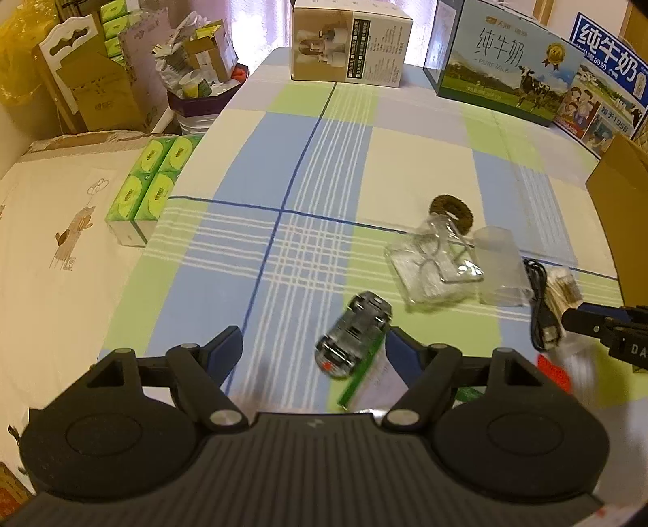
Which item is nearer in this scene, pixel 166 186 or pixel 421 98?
pixel 421 98

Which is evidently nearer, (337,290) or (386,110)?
(337,290)

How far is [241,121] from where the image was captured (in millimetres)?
369

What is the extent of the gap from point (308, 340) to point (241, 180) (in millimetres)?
184

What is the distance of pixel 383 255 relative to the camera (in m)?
0.268

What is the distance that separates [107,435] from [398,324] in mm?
219

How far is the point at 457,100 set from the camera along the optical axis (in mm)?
437

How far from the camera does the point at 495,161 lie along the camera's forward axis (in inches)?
13.97

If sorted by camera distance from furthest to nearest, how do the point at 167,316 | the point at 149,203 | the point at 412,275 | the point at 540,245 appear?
the point at 149,203 > the point at 540,245 > the point at 412,275 > the point at 167,316

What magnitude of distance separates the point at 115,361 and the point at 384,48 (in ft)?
1.638

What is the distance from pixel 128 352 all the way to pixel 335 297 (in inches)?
7.05

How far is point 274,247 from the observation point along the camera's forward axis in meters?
0.268

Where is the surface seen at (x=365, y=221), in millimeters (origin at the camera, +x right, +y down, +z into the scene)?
(49, -36, 288)

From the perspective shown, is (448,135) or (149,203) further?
(149,203)

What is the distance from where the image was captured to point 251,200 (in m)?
0.296

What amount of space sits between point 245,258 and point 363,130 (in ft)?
0.763

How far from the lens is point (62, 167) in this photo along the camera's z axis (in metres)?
0.738

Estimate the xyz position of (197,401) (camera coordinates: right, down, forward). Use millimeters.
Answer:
(-29, 35, 65)

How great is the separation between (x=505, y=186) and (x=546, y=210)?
71 mm

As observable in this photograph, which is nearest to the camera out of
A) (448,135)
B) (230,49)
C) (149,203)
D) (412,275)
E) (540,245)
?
(412,275)

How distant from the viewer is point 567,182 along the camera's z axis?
0.353m

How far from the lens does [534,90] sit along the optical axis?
380mm

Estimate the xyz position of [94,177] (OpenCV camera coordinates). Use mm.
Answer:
(-658, -242, 702)
